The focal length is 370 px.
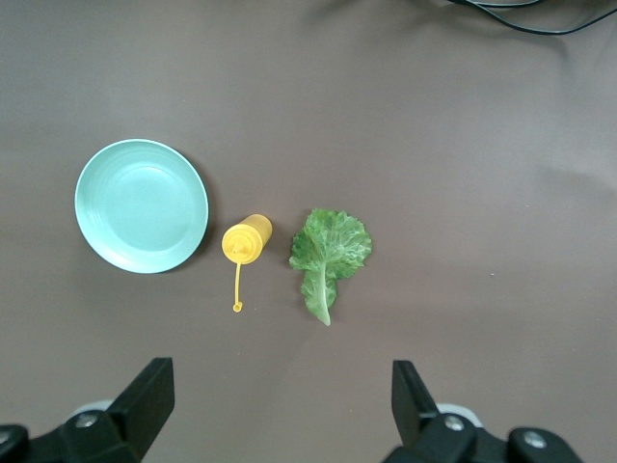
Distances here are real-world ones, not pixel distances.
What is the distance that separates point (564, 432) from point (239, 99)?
76.6cm

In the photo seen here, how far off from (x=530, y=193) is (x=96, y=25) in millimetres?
689

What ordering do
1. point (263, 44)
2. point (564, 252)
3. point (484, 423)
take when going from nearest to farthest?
point (263, 44)
point (564, 252)
point (484, 423)

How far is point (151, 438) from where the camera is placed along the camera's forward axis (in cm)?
13.1

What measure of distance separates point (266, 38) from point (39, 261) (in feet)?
1.637

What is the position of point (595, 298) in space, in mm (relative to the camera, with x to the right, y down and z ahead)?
(457, 105, 593)

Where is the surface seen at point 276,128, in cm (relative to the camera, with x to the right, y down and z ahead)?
(-5.2, -15.5, 55.5)

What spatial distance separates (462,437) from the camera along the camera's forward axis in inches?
3.84

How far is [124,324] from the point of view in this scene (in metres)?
0.608

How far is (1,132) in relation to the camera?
560 mm

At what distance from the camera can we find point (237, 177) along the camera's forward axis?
567 mm

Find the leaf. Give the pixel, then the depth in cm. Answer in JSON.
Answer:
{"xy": [331, 246], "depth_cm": 56.3}

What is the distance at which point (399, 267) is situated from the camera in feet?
1.929

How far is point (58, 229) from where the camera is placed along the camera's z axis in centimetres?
58.3

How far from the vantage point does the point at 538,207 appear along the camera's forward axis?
570mm

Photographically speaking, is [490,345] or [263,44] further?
[490,345]

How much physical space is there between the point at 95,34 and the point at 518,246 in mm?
709

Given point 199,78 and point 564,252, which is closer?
point 199,78
